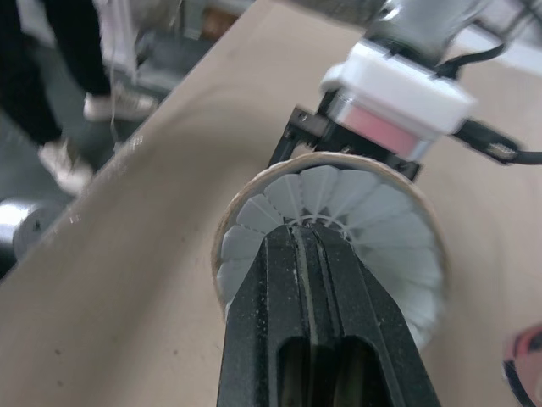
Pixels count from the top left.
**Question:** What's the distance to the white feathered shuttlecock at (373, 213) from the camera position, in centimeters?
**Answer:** 10.4 centimeters

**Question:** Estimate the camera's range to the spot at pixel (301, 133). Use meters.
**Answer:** 0.170 meters

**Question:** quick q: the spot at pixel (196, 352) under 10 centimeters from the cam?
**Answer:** no

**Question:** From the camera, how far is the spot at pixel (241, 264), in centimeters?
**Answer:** 10.2 centimeters

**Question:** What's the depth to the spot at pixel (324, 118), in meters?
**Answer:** 0.168 meters

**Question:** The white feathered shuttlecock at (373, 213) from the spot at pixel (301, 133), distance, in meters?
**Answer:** 0.079 meters

